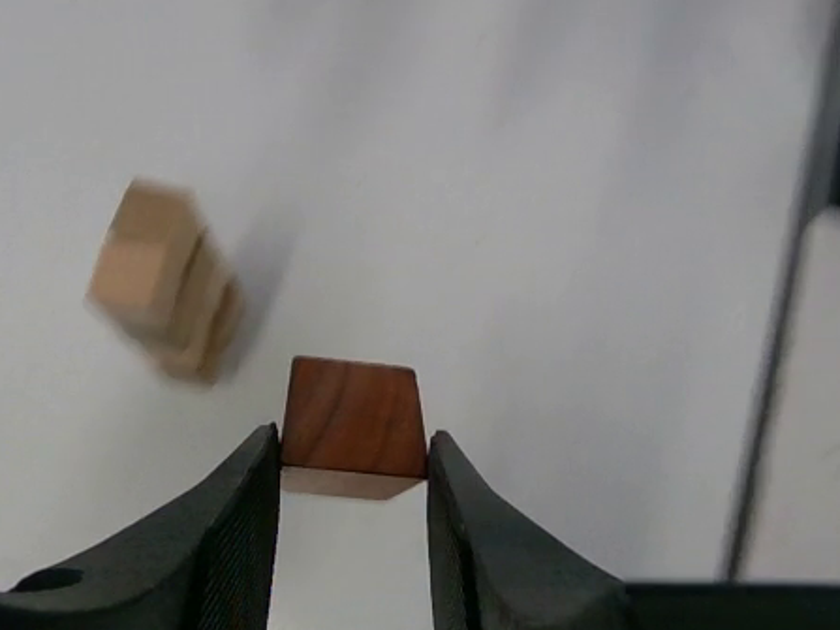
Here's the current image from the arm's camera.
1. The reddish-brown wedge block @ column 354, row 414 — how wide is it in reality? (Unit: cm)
Around 2.9 centimeters
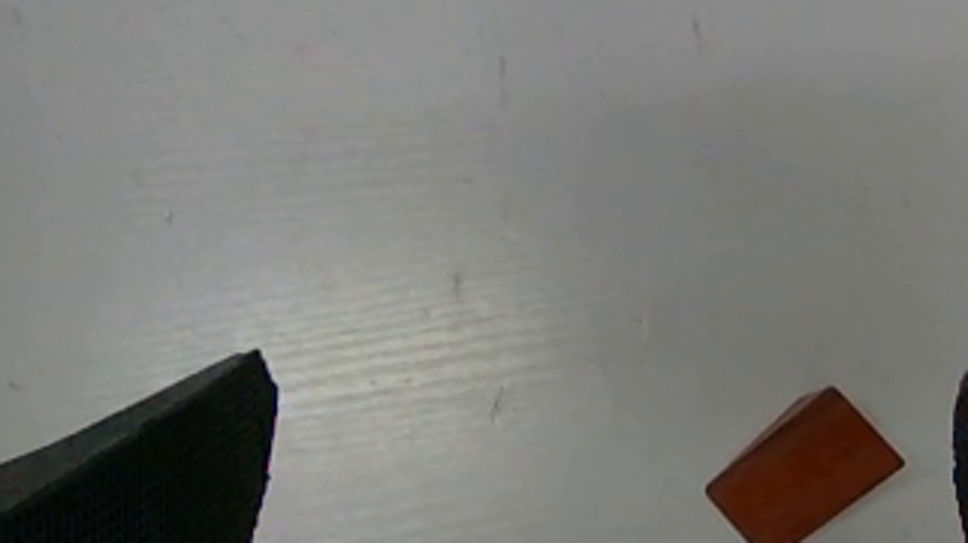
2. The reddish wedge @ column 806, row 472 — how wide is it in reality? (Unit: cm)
Around 3.1 centimeters
